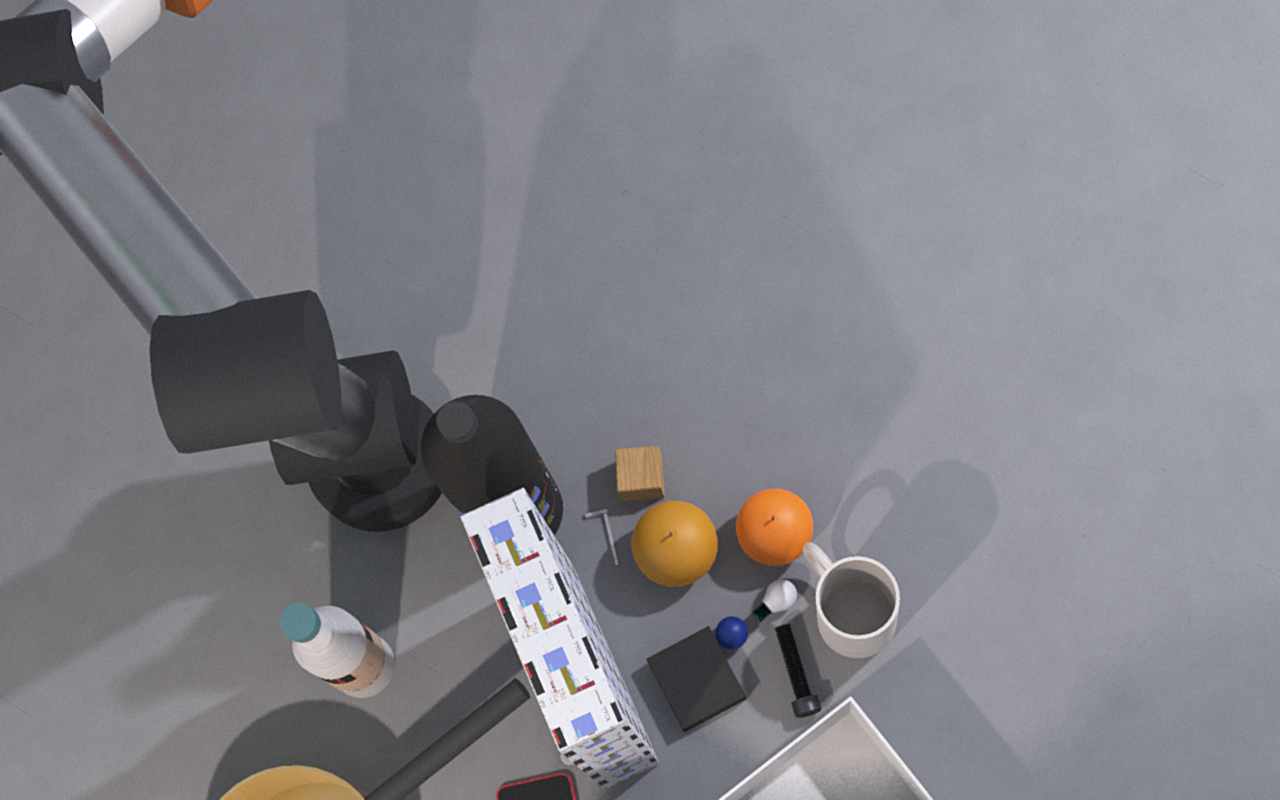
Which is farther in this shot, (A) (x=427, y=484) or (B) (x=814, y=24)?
(B) (x=814, y=24)

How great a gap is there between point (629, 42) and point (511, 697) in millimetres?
688

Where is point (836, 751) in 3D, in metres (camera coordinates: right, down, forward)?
(0.175, 0.313, 1.788)

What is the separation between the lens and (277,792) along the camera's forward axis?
5.974 ft

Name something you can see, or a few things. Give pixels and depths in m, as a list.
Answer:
- mug (854, 603): 1.823 m
- cube (639, 473): 1.839 m

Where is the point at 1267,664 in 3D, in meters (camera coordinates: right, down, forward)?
(0.555, 0.234, 1.775)

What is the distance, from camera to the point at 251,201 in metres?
2.000

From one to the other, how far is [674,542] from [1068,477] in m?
0.370

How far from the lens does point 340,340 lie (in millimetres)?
1949

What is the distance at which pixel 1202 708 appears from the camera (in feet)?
5.808

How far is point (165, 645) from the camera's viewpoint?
1879mm

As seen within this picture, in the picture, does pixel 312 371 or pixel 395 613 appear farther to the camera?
pixel 395 613

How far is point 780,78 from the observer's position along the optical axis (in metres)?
1.981

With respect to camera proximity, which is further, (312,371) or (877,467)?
(877,467)

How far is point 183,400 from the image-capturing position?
140.5 centimetres

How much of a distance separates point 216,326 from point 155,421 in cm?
56.1

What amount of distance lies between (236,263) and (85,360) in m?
0.175

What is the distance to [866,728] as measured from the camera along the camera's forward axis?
1764mm
